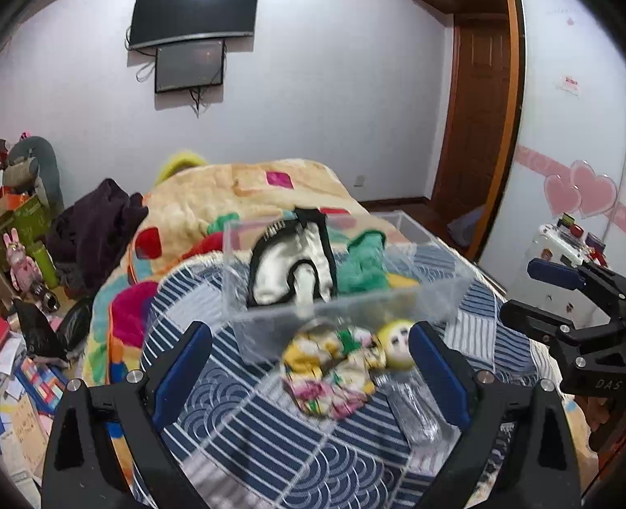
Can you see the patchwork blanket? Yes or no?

yes

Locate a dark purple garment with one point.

[103, 227]

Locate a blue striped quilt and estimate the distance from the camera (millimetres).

[270, 440], 155 millimetres

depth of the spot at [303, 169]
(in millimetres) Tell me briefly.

869 millimetres.

